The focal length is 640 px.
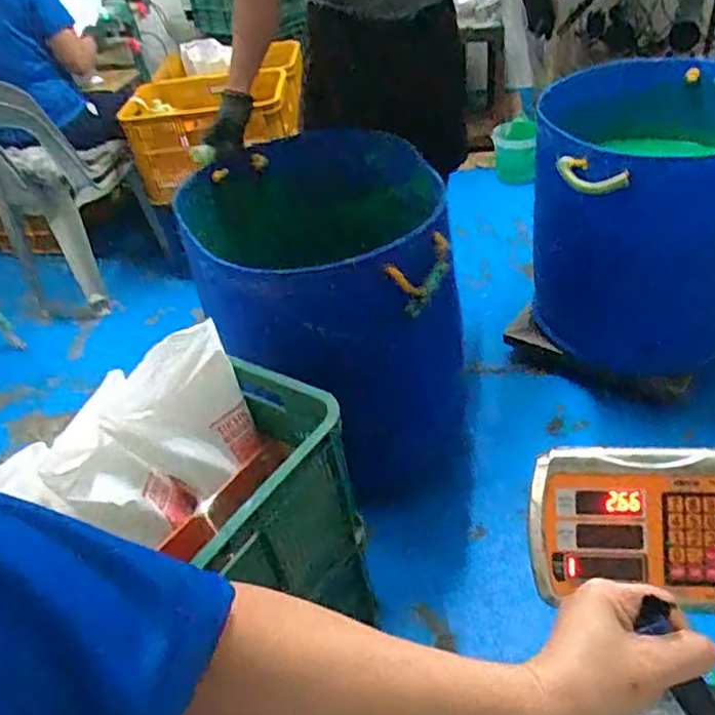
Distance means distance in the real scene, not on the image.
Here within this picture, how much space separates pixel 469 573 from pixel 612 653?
1167 mm

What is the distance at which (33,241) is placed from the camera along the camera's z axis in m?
2.489

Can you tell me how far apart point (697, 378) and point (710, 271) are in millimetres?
291

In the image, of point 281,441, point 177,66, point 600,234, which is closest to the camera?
point 281,441

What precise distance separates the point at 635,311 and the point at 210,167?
117.2cm

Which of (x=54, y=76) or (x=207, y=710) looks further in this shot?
(x=54, y=76)

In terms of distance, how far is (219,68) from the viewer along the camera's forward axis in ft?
7.103

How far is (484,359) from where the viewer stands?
1878 mm

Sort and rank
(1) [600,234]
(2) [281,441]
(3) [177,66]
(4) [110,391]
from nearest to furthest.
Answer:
(4) [110,391] → (2) [281,441] → (1) [600,234] → (3) [177,66]

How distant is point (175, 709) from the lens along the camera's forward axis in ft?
0.914

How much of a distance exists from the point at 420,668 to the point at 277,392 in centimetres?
72.4

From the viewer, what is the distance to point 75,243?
2.137 metres

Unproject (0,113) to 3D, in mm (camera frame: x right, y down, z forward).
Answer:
(-939, -645, 1782)

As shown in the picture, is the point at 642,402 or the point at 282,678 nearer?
the point at 282,678

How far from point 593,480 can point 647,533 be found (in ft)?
0.250

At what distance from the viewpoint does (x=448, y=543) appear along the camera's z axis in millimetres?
1505

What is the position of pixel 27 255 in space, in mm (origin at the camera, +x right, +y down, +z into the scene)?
(-1195, -368, 2435)

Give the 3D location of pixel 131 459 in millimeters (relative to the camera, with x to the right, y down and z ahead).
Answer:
(-325, 148, 952)

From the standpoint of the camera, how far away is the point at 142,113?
197.4 centimetres

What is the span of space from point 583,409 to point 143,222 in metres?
1.572

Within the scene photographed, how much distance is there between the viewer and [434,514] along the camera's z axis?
4.992ft

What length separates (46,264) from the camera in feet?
7.862

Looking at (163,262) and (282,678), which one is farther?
(163,262)
